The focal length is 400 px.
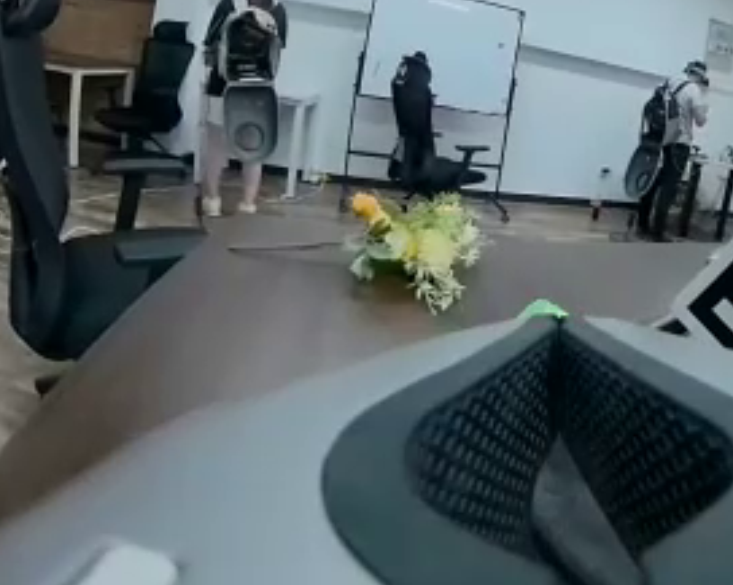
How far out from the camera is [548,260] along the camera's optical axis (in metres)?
0.632

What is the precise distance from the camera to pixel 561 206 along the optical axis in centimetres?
342.3

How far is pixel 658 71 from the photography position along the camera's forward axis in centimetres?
267.1

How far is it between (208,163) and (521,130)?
2422mm

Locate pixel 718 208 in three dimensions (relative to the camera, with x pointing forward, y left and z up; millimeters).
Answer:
(3014, -3402, 569)

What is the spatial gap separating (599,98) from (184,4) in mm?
3707

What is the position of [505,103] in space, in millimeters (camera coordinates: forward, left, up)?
(2810, -1005, 1429)

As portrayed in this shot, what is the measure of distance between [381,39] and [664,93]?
2218mm

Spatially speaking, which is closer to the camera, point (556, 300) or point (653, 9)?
point (556, 300)

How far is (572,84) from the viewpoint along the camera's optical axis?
2894mm

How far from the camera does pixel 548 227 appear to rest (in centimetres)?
293.7

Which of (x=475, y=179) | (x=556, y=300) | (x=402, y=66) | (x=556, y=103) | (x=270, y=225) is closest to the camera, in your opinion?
(x=556, y=300)

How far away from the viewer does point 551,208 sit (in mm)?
3364

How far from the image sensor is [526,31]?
2692 mm

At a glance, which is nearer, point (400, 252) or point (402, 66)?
point (400, 252)

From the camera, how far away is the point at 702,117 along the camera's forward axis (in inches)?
81.04

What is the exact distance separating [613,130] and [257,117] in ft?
9.848

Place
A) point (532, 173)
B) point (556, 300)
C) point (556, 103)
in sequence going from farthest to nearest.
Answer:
point (532, 173) → point (556, 103) → point (556, 300)

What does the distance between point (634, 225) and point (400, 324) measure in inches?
126.65

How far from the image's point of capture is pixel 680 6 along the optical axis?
7.576ft

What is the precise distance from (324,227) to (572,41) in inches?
128.62

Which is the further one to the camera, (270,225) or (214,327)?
(270,225)

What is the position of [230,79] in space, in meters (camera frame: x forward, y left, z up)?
(2.262, 0.858, 1.121)
